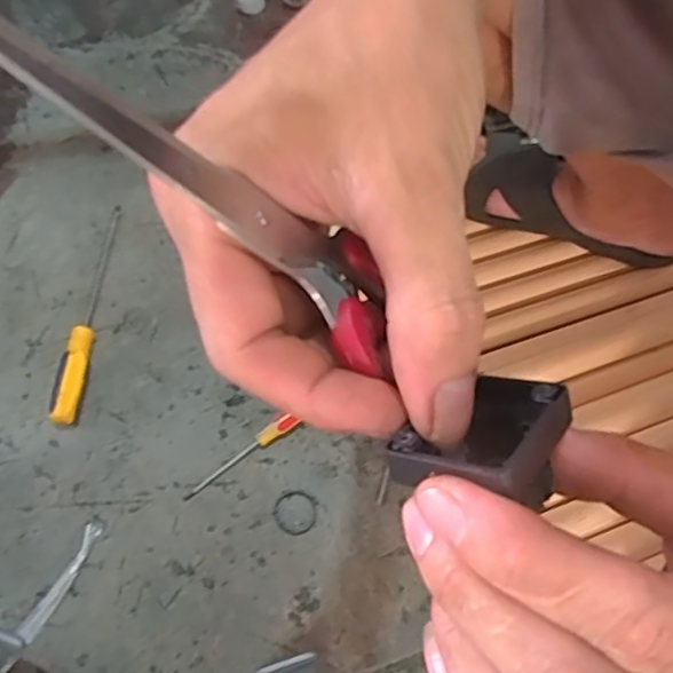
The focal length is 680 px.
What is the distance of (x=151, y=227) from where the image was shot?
0.67 meters

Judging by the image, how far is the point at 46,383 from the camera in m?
0.59

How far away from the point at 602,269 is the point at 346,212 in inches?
21.02

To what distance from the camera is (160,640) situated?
49.8 cm

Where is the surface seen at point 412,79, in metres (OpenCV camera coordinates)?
(0.017, -0.059, 0.156)

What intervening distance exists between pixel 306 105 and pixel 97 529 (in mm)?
463

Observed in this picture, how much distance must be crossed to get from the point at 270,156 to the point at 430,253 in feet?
0.14

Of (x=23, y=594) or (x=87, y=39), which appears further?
(x=87, y=39)

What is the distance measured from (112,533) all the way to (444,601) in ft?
1.46

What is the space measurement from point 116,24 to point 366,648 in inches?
28.81

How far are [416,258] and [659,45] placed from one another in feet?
0.94

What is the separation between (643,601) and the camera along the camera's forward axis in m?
0.12

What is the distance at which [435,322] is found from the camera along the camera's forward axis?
0.497 feet

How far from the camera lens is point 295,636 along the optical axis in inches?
19.65

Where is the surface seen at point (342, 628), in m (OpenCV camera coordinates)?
(0.005, 0.215, 0.502)

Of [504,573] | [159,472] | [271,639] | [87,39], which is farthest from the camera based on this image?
[87,39]

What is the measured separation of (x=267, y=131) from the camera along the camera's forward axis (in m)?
0.15

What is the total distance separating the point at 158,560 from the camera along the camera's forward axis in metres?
0.52

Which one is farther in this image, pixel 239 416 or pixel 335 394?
pixel 239 416

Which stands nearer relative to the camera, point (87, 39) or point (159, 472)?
point (159, 472)

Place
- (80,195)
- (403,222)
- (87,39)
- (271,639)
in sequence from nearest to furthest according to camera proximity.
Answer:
1. (403,222)
2. (271,639)
3. (80,195)
4. (87,39)

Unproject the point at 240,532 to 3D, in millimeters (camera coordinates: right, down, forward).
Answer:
(-75, 153, 533)

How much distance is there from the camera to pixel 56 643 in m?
0.49
